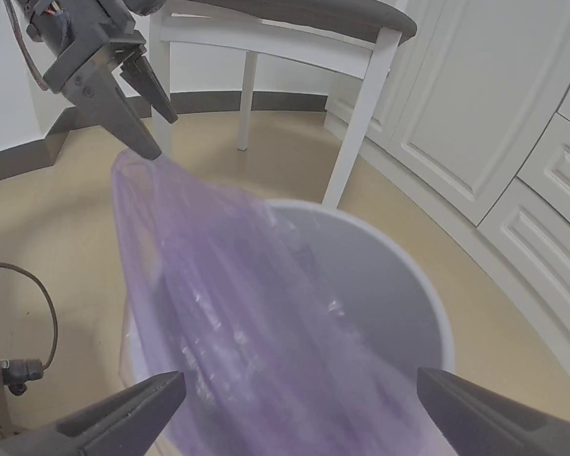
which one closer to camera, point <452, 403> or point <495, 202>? point <452, 403>
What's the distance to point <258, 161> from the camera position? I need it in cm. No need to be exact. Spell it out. seventy-nine centimetres
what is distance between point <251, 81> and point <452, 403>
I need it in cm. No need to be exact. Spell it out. eighty centimetres
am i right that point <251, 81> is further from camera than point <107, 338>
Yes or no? yes
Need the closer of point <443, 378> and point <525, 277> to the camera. point <443, 378>
